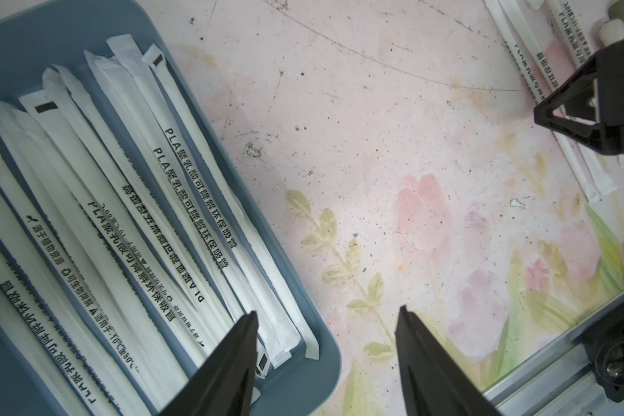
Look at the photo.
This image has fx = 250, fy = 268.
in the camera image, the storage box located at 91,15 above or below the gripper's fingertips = above
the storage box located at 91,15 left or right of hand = left
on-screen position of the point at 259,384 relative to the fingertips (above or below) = below
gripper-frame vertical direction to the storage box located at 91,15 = up
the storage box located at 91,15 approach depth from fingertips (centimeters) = 11.4
